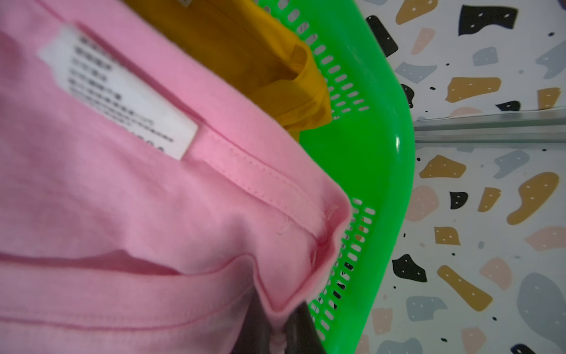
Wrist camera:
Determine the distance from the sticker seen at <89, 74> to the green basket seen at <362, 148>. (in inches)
6.4 in.
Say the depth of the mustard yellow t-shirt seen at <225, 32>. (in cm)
11.1 cm.
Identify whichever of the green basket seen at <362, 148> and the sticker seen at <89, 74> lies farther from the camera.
The green basket.
